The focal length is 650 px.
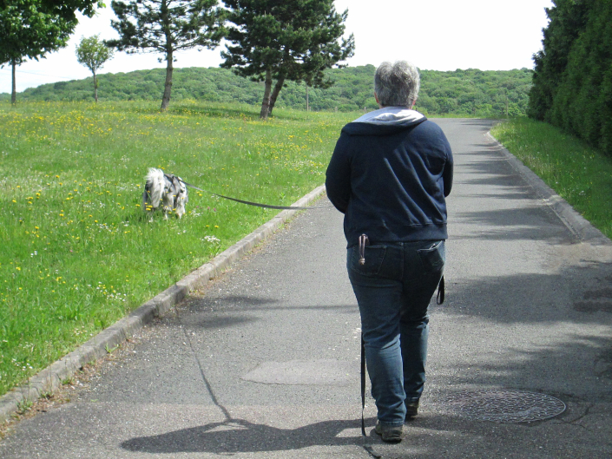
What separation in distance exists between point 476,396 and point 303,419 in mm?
1131

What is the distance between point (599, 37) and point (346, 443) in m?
20.0

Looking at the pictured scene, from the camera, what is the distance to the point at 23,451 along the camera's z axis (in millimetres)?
3494

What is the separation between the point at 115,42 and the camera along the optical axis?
1490 inches

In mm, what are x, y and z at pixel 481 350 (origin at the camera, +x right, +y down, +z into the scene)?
(1346, 933, 5016)

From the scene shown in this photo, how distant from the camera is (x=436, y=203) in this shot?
351 cm

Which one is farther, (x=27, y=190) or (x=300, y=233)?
(x=27, y=190)

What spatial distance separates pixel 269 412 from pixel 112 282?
310cm

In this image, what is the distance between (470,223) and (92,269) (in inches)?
240

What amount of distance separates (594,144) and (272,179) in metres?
10.9

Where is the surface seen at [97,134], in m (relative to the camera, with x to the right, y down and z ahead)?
(-6.79, -3.11, 21.30)

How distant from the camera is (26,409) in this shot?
4004 millimetres

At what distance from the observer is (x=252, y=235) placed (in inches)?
363

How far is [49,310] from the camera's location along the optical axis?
556cm

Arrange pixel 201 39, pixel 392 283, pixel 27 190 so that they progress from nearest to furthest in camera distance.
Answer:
pixel 392 283, pixel 27 190, pixel 201 39

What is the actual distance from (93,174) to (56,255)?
7007mm

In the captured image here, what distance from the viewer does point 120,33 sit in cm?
3784

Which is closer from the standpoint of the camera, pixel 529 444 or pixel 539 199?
pixel 529 444

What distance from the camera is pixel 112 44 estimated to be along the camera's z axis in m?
37.9

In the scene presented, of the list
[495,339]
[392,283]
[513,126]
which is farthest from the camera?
[513,126]

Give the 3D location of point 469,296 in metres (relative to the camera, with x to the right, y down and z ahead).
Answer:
(1.63, 0.67, 6.53)

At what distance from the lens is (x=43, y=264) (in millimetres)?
7137

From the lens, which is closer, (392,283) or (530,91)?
(392,283)
